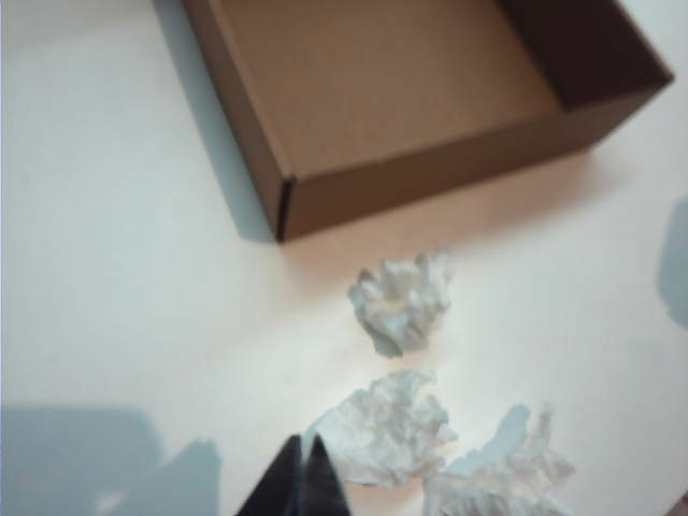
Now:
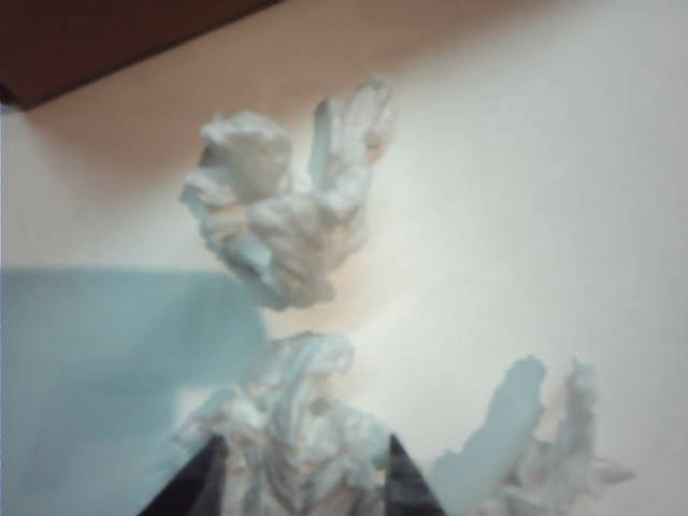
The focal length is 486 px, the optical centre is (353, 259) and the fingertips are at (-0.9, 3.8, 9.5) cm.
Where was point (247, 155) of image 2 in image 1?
[401, 279]
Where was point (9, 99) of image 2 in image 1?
[280, 238]
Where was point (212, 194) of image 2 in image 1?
[372, 293]
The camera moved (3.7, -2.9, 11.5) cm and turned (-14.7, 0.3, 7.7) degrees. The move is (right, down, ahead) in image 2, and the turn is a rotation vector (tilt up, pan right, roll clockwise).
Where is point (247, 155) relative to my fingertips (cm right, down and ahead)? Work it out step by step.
Same point in image 1: (401, 279)
Lens distortion: small
With the camera's turn undone = (401, 279) rotated by (14.7, -0.3, -7.7) degrees = (393, 146)
Shift in x = 393 - 247 = 146 px
Pixels from centre = 393 - 353 = 40 px
Depth = (focal length × move right - pixels from centre × move ahead) / shift = (486 × 3.7 - 40 × 11.5) / 146 = (1798.2 - 460) / 146 = 1338.2 / 146 = 9.2 cm
Right of the camera = (x - centre x) × depth / focal length = (247 - 353) × 9.2 / 486 = -2.0 cm
Down from the camera = (y - centre y) × depth / focal length = (155 - 259) × 9.2 / 486 = -2.0 cm
From the fingertips = (right, down, depth) - fingertips = (-2.0, -2.0, 9.2) - (-0.9, 3.8, 9.5) = (-1.1, -5.8, -0.3) cm
Between the fingers? no
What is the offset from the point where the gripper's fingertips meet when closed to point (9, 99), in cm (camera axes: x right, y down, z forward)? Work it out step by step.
Same point in image 1: (280, 238)
Lens distortion: small
With the camera's turn undone = (280, 238) rotated by (14.7, -0.3, -7.7) degrees = (263, 120)
Shift in x = 263 - 9 = 254 px
Pixels from centre = 263 - 353 = -90 px
Depth = (focal length × move right - pixels from centre × move ahead) / shift = (486 × 3.7 - (-90) × 11.5) / 254 = (1798.2 - (-1035)) / 254 = 2833.2 / 254 = 11.2 cm
Right of the camera = (x - centre x) × depth / focal length = (9 - 353) × 11.2 / 486 = -7.9 cm
Down from the camera = (y - centre y) × depth / focal length = (99 - 259) × 11.2 / 486 = -3.7 cm
From the fingertips = (right, down, depth) - fingertips = (-7.9, -3.7, 11.2) - (-0.9, 3.8, 9.5) = (-7.0, -7.5, 1.7) cm
Between the fingers? no
